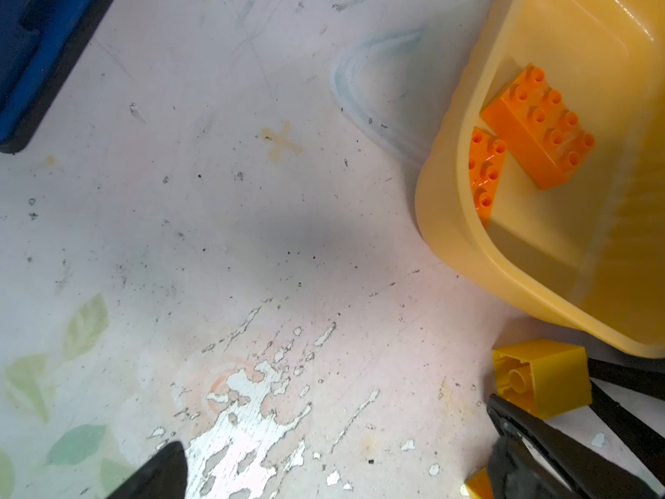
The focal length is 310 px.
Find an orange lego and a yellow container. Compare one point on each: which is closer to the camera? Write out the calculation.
Orange lego: pixel (528, 116), depth ≈ 18.5 cm
Yellow container: pixel (663, 51), depth ≈ 22.7 cm
Compare the depths: 18.5 < 22.7
Closer: orange lego
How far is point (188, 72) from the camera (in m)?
0.17
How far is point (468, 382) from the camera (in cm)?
19.9
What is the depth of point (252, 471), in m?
0.17
